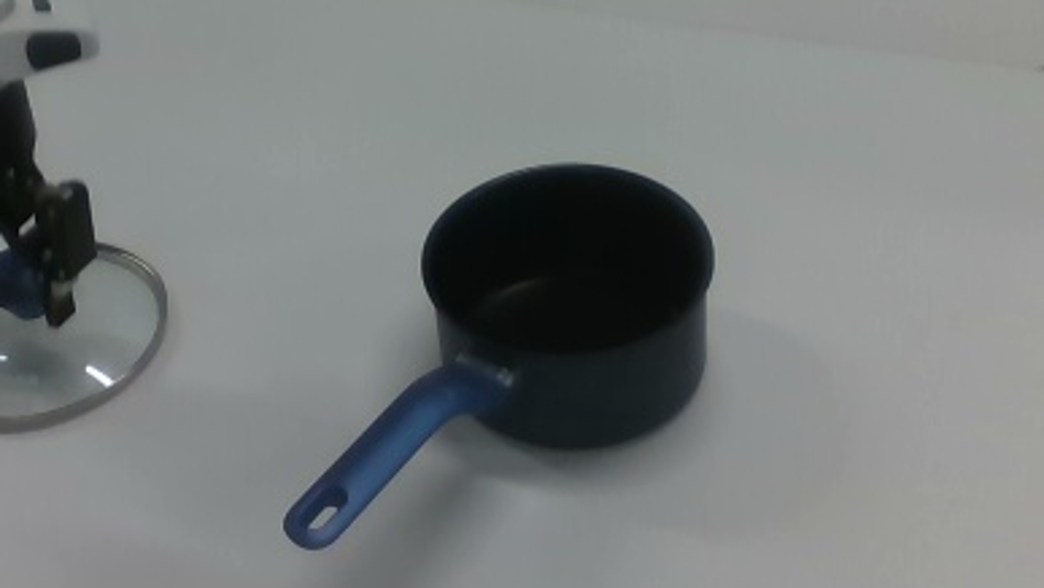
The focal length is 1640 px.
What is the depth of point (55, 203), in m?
0.981
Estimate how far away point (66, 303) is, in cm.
103.5
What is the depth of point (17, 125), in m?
0.988
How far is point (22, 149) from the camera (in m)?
0.993
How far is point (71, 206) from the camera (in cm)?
99.3
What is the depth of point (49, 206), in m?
0.983
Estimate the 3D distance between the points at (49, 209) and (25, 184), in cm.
2.8
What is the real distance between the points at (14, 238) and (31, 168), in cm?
4.6
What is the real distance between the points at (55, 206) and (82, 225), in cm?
3.0
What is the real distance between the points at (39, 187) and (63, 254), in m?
0.044
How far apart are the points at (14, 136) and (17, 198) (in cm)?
4.0
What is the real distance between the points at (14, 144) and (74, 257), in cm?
8.2
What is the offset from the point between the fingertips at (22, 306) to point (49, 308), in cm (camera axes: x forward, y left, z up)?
-3.3, -2.3, 0.3
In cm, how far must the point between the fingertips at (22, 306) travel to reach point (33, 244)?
7.4
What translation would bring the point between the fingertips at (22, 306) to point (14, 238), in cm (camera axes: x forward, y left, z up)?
-6.1, -0.6, 5.1
